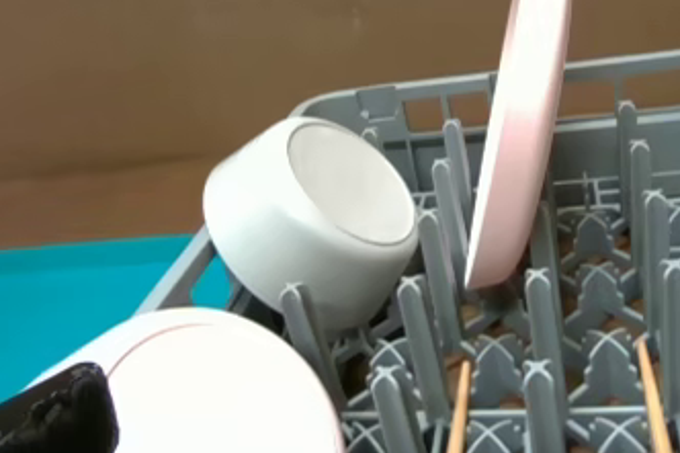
Q: The plate near (527, 99) sits on which side of the fingers, left or right?
A: right
Q: fingertips to the bowl near (324, 210), forward component along the approach axis only, in centimetres? Number only.
A: 20.7
Q: From the camera, how far is the plate near (527, 99), in centimetres? Number only.
A: 26.7
Q: gripper axis vs the bowl near (324, 210): inside 4.1 centimetres?
A: nope
